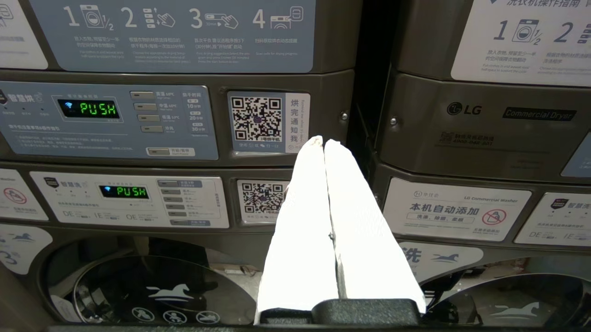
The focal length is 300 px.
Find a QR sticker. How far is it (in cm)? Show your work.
Location: (257, 111)
Edges: (232, 119), (281, 119)
Size in pixels = 281 − 232 = 49 px
Real size ≈ 6.2 cm
Depth = focal length × real size / size in pixels = 300 × 6.2 / 49 = 38.0 cm
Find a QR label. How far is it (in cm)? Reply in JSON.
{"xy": [259, 192], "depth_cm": 45.7}
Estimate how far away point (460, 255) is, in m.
0.508
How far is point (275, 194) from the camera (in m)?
0.460
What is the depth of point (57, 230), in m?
0.527
